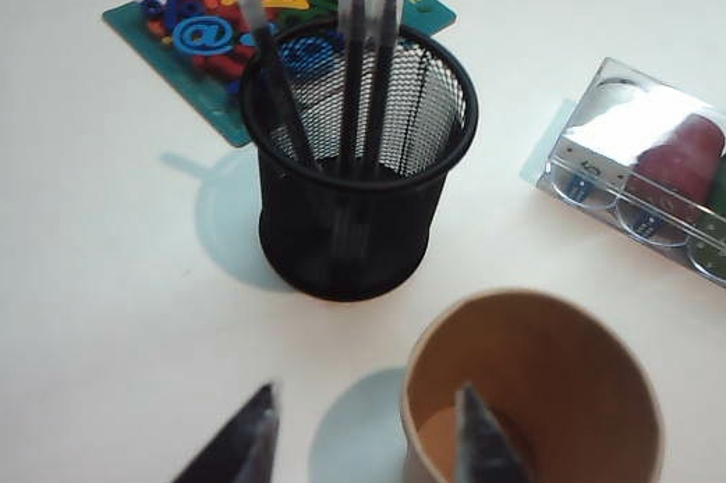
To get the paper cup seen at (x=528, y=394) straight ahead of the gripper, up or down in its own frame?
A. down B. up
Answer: A
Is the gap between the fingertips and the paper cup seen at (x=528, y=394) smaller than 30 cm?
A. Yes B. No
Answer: A
